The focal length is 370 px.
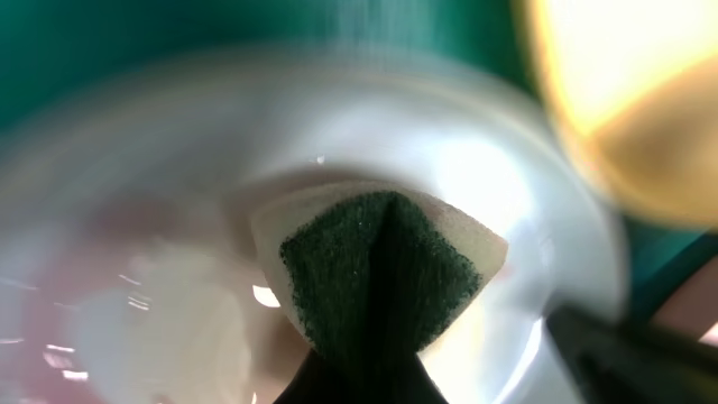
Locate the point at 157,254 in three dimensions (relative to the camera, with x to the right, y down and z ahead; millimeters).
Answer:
(-49, 12, 87)

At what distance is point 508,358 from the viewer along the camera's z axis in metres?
0.129

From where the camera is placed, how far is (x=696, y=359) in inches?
3.73

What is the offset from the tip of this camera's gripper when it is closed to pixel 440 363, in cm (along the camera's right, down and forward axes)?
(2.8, 2.1, 2.8)

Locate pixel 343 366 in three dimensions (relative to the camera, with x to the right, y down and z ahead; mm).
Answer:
(-3, 30, 66)

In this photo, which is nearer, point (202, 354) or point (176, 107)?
point (176, 107)

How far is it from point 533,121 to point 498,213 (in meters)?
0.027

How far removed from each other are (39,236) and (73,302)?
1.8 centimetres

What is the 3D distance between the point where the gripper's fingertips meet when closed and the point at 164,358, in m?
0.054

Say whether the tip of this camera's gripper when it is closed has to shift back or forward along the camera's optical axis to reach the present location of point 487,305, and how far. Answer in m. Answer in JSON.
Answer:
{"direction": "forward", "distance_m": 0.024}

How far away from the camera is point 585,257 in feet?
0.405

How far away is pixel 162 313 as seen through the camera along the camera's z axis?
9.4 centimetres

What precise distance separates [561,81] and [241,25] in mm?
81

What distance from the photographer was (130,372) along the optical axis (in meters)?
0.098

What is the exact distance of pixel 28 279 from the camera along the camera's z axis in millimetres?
84

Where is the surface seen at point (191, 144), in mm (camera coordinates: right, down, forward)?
(-37, -13, 80)

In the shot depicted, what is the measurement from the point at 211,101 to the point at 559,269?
0.383 ft

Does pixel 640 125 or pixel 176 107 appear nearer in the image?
pixel 176 107

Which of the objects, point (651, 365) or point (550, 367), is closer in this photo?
point (651, 365)

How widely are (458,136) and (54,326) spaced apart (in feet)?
0.367

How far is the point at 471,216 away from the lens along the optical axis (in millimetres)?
105

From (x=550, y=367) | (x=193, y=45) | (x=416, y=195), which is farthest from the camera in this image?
(x=550, y=367)

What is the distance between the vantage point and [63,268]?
0.084m

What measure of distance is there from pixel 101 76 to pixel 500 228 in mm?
106

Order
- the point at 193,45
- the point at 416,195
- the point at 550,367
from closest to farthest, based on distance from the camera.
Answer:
the point at 193,45
the point at 416,195
the point at 550,367

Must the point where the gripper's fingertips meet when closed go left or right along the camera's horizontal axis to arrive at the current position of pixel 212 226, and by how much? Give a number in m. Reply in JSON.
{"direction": "left", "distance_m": 0.035}

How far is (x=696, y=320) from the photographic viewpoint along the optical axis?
13.5 centimetres
